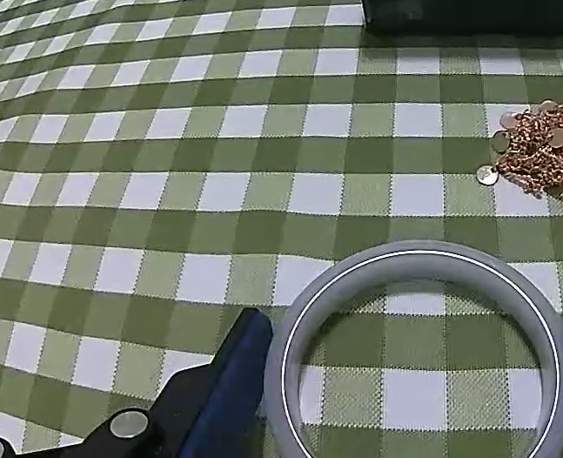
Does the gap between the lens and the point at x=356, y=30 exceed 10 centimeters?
Yes

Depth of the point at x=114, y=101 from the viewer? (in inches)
About 7.8 inches.

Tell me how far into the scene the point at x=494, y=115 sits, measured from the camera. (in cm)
Looks like 15.1 centimeters.

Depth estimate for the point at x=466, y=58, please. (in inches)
The camera is 6.6 inches from the point at x=466, y=58.

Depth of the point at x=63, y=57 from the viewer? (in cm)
The point at x=63, y=57 sits about 22.6 centimeters away.

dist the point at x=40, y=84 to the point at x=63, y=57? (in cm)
It's about 1.7 centimeters.

